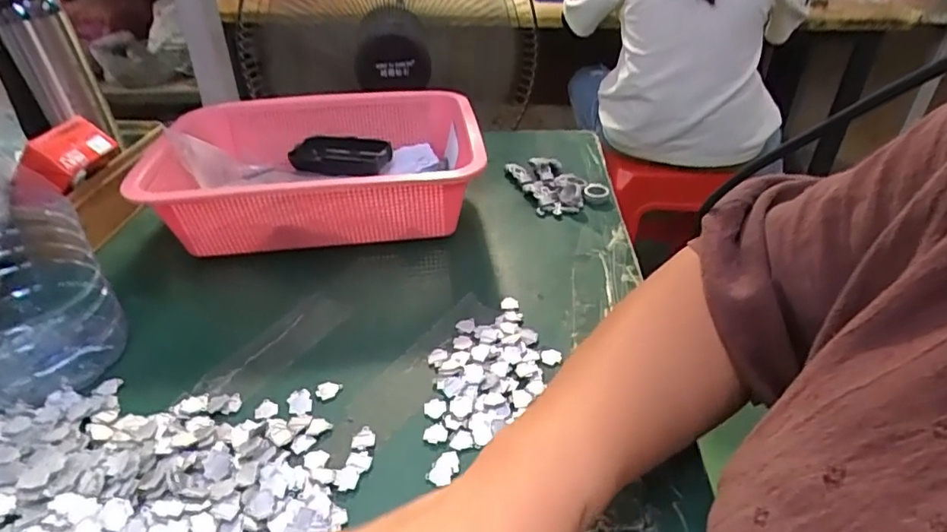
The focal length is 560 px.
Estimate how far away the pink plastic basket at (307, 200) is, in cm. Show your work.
Edges: (119, 188), (488, 156)
Physical size: about 37.5 cm
Size in pixels = sqrt((488 - 119)^2 + (188 - 156)^2) = 370 px
Distance from the camera = focal length * physical size / size in pixels = 560 * 37.5 / 370 = 56.8 cm
